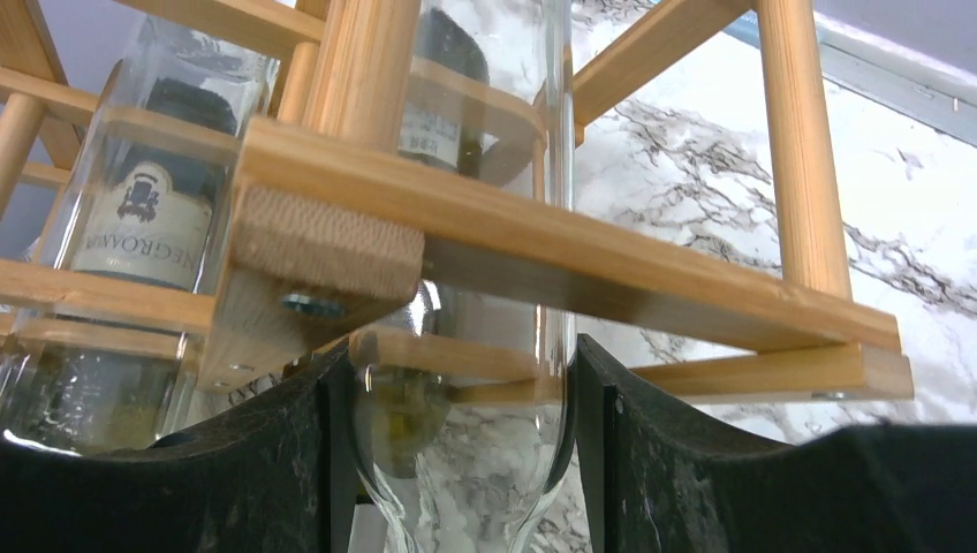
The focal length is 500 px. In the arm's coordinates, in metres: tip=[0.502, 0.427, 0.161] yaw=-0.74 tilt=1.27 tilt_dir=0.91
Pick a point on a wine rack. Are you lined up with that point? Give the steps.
Wine rack: pixel (331, 236)
Spot straight below the gripper: (473, 342)
Error right in the image ≈ 0.015 m (measured parallel to the ground, though from here the point appears left of the landing spot)
Error up in the image ≈ -0.015 m (measured parallel to the ground, though from here the point appears above the landing spot)
Image right, in the arm's axes = (cos(yaw), sin(yaw)) = (cos(-0.74), sin(-0.74)) = (0.738, -0.674)
Image up, in the arm's axes = (-sin(yaw), cos(yaw)) = (0.674, 0.738)
Move = error right × image right + error up × image up = 0.015 × (0.738, -0.674) + (-0.015) × (0.674, 0.738) = (0.001, -0.021) m
Goal = tip + move = (0.502, 0.427) + (0.001, -0.021) = (0.503, 0.406) m
Distance to move = √(0.001² + (-0.021)²) = 0.021 m
Lined up (within 0.02 m)? 0.021 ≥ 0.02, so no
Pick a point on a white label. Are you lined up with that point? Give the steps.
White label: pixel (144, 236)
Spot straight below the gripper: (473, 342)
Error right in the image ≈ -0.177 m
Error up in the image ≈ 0.074 m
Image right, in the arm's axes = (cos(yaw), sin(yaw)) = (cos(-0.74), sin(-0.74)) = (0.738, -0.674)
Image up, in the arm's axes = (-sin(yaw), cos(yaw)) = (0.674, 0.738)
Move = error right × image right + error up × image up = -0.177 × (0.738, -0.674) + 0.074 × (0.674, 0.738) = (-0.081, 0.174) m
Goal = tip + move = (0.502, 0.427) + (-0.081, 0.174) = (0.421, 0.601) m
Distance to move = √((-0.081)² + 0.174²) = 0.192 m
Lined up (within 0.02 m)? 0.192 ≥ 0.02, so no
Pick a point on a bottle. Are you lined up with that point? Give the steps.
Bottle: pixel (188, 74)
Spot straight below the gripper: (473, 342)
Error right in the image ≈ -0.142 m
Error up in the image ≈ 0.140 m
Image right, in the arm's axes = (cos(yaw), sin(yaw)) = (cos(-0.74), sin(-0.74)) = (0.738, -0.674)
Image up, in the arm's axes = (-sin(yaw), cos(yaw)) = (0.674, 0.738)
Move = error right × image right + error up × image up = -0.142 × (0.738, -0.674) + 0.140 × (0.674, 0.738) = (-0.010, 0.199) m
Goal = tip + move = (0.502, 0.427) + (-0.010, 0.199) = (0.492, 0.626) m
Distance to move = √((-0.010)² + 0.199²) = 0.199 m
Lined up (within 0.02 m)? 0.199 ≥ 0.02, so no
